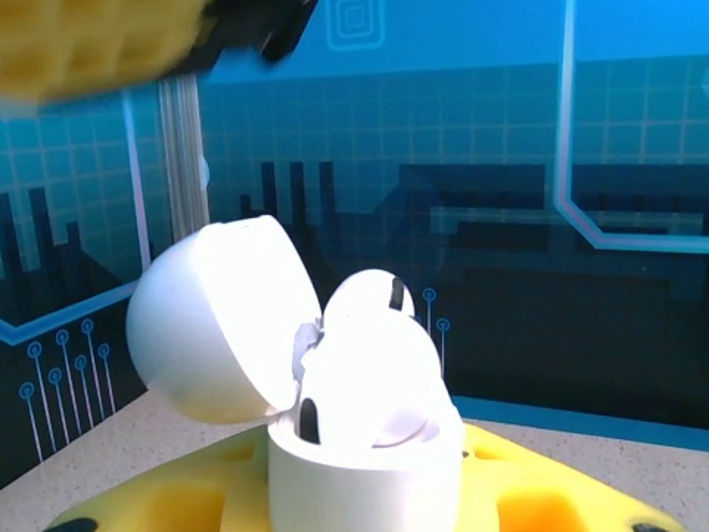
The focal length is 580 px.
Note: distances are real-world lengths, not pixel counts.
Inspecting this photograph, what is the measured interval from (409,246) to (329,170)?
0.470ft

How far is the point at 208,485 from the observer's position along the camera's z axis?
6.9cm

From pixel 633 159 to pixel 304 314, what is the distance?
2.073ft

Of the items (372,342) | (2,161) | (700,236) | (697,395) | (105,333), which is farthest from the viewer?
(105,333)

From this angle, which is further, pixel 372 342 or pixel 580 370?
pixel 580 370

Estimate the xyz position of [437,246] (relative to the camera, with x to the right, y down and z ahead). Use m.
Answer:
(0.103, -0.024, 0.718)

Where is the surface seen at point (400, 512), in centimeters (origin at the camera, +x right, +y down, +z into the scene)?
(0.4, 2.3, 5.4)

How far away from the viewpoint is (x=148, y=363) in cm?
6.5

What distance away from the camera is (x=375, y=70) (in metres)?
0.69

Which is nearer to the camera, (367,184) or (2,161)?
(2,161)

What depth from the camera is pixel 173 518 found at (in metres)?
0.07

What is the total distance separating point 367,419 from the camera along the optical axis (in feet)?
0.19

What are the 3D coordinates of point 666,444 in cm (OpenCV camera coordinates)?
(34.3, 19.6, 63.1)

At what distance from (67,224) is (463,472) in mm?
674

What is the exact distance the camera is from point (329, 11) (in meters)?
0.69

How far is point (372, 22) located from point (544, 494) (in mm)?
686

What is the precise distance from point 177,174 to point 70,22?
2.391ft

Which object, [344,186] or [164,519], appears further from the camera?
[344,186]

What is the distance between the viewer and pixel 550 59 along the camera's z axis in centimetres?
61.6

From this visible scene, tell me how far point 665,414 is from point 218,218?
625 millimetres

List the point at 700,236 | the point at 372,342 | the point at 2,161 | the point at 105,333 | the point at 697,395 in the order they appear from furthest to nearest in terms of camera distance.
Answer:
the point at 105,333 > the point at 697,395 > the point at 700,236 > the point at 2,161 > the point at 372,342

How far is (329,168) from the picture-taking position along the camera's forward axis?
74.3cm

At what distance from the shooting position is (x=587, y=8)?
0.59 metres
